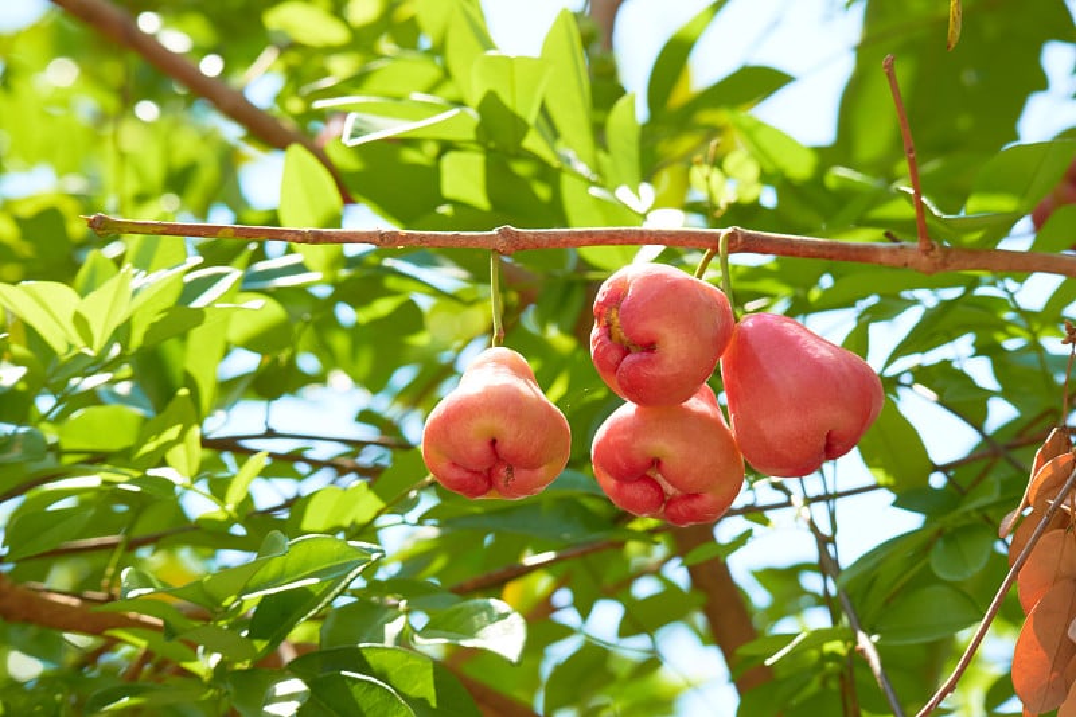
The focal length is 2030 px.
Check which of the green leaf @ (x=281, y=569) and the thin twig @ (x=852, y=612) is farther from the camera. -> The thin twig.
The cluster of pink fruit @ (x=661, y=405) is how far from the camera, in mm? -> Around 656 millimetres.
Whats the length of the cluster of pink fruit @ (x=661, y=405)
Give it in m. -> Around 0.148 metres.
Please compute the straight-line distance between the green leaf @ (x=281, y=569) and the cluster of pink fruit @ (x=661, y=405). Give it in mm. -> Around 139 millimetres.
